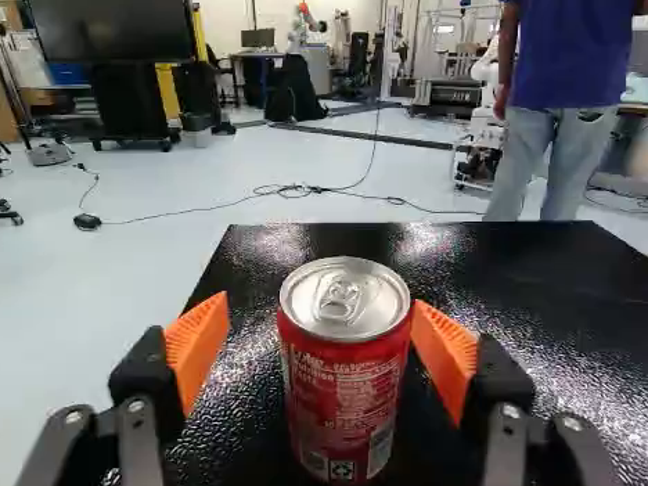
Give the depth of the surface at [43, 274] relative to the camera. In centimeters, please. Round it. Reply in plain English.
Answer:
The surface at [43, 274] has a depth from the camera of 171 cm.
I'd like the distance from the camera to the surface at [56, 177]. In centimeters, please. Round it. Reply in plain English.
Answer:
The depth of the surface at [56, 177] is 309 cm.
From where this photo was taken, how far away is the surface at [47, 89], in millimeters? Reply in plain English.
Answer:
The surface at [47, 89] appears at a camera distance of 4258 mm.
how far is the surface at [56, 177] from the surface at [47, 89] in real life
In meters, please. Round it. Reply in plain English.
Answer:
A straight line from the surface at [47, 89] to the surface at [56, 177] would be 2.12 m long.
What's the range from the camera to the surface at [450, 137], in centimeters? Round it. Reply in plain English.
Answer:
Measured from the camera, the surface at [450, 137] is 434 cm away.
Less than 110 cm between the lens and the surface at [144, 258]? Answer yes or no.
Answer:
no
